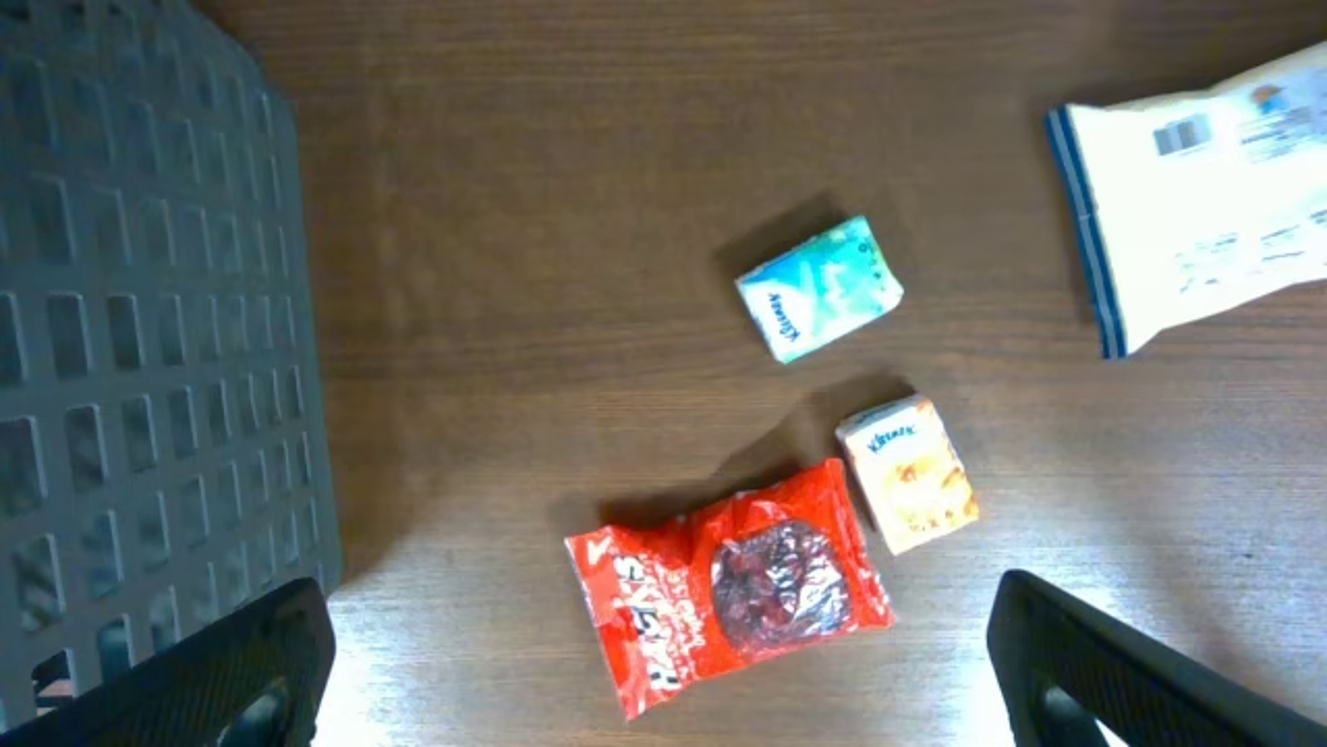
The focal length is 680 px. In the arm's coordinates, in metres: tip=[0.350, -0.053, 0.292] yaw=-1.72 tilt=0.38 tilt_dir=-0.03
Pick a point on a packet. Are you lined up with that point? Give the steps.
Packet: pixel (1216, 187)
Going straight down, the gripper lands at: (688, 391)
Error right in the picture: about 0.270 m
Error up in the picture: about 0.112 m
Picture right, in the arm's axes = (cos(yaw), sin(yaw)) = (cos(-1.72), sin(-1.72)) = (-0.149, -0.989)
Picture up, in the arm's axes = (-sin(yaw), cos(yaw)) = (0.989, -0.149)
Move = error right * picture right + error up * picture up = 0.270 * (-0.149, -0.989) + 0.112 * (0.989, -0.149) = (0.071, -0.284) m
New position = tip + move = (0.350, -0.053) + (0.071, -0.284) = (0.421, -0.337) m
Distance to move = sqrt(0.071^2 + (-0.284)^2) = 0.293 m
Lined up (within 0.02 m)? 0.293 >= 0.02, so no
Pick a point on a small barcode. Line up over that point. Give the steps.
Small barcode: pixel (1182, 135)
Going straight down, the gripper lands at: (688, 391)
Error right in the picture: about 0.252 m
Error up in the picture: about 0.139 m
Picture right, in the arm's axes = (cos(yaw), sin(yaw)) = (cos(-1.72), sin(-1.72)) = (-0.149, -0.989)
Picture up, in the arm's axes = (-sin(yaw), cos(yaw)) = (0.989, -0.149)
Move = error right * picture right + error up * picture up = 0.252 * (-0.149, -0.989) + 0.139 * (0.989, -0.149) = (0.100, -0.270) m
New position = tip + move = (0.350, -0.053) + (0.100, -0.270) = (0.450, -0.323) m
Distance to move = sqrt(0.100^2 + (-0.270)^2) = 0.288 m
Lined up already (within 0.02 m)? 0.288 >= 0.02, so no
